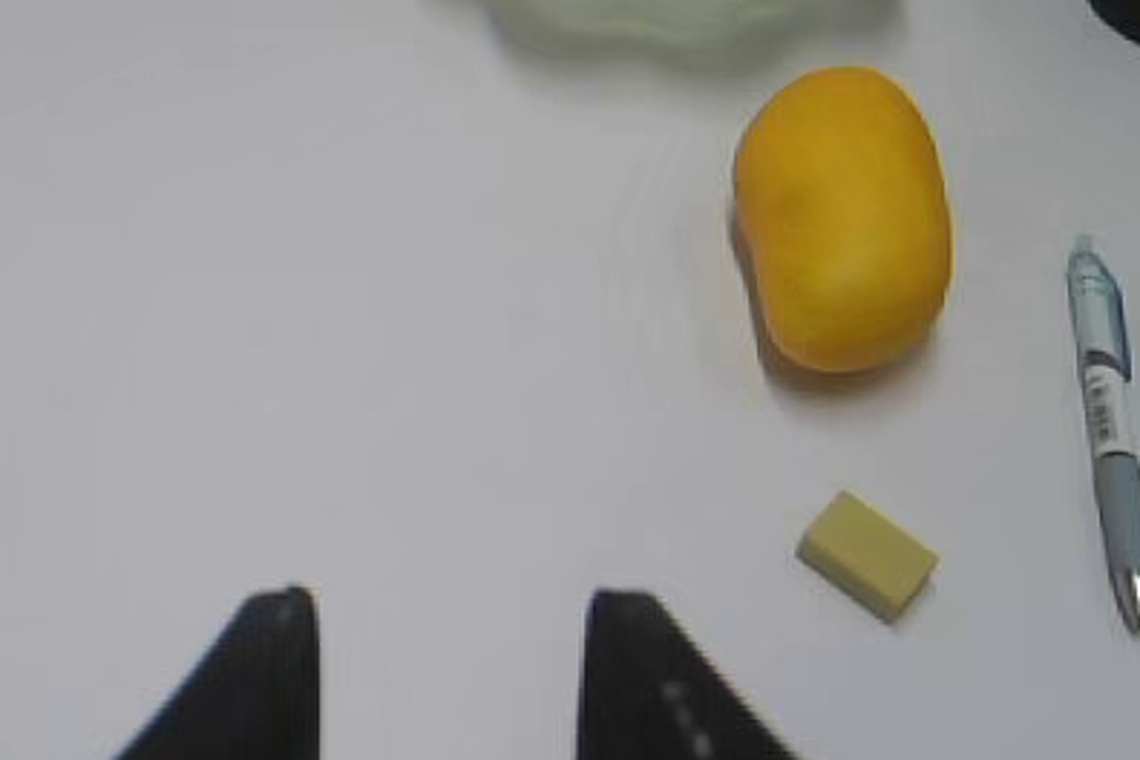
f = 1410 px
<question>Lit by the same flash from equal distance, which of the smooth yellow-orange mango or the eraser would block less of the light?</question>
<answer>The eraser</answer>
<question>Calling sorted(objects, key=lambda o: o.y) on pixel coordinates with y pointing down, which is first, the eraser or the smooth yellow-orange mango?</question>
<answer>The smooth yellow-orange mango</answer>
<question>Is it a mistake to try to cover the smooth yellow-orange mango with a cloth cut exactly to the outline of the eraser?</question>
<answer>Yes</answer>
